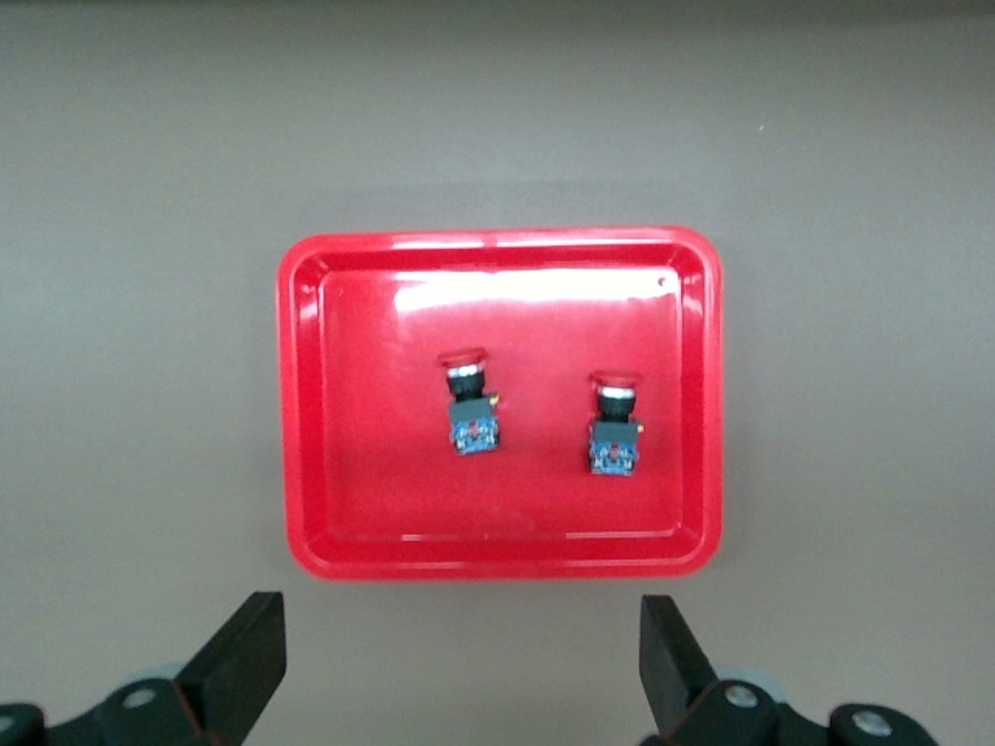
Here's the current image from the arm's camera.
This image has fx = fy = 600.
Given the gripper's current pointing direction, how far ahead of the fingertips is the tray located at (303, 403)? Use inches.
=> 11.9 in.
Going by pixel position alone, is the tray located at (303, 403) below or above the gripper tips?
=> Above.
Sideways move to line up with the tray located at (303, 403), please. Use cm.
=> Left: 14.3 cm.
